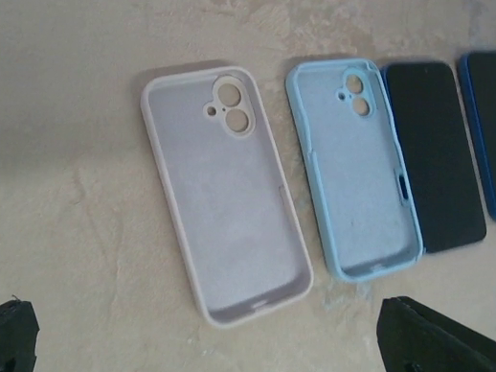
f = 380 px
**Question:** Give me the depth of the empty white case at [224, 191]. Measure in inches. Roughly is fine.
**Answer:** About 9 inches.

**Question:** Give me the depth of the bare black phone at [435, 152]. Measure in inches. Roughly is fine.
**Answer:** About 11 inches.

**Question:** Give me the depth of the empty light blue case at [353, 168]. Measure in inches. Roughly is fine.
**Answer:** About 10 inches.

**Question:** Estimate the actual length of the empty white case at [224, 191]. Measure in inches. Roughly is fine.
**Answer:** About 6 inches.

